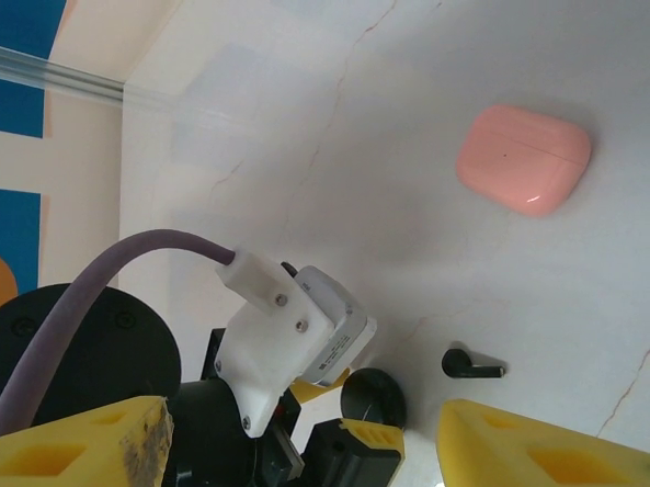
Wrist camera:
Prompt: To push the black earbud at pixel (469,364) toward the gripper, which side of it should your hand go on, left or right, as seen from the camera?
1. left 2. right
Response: 2

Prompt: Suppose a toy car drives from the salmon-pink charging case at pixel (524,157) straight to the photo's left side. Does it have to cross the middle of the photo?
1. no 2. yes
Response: 2

